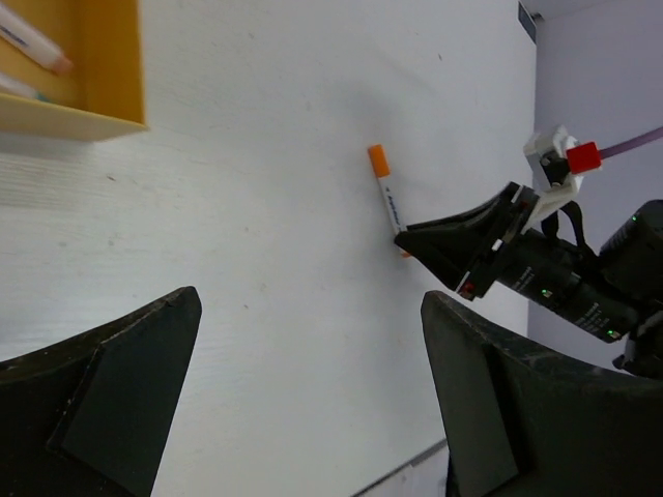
Distance between end-effector fingertips and the yellow drawer located at [97, 104]? Measure in cm. Round it. Reply in plain English. -> Distance is 15 cm.
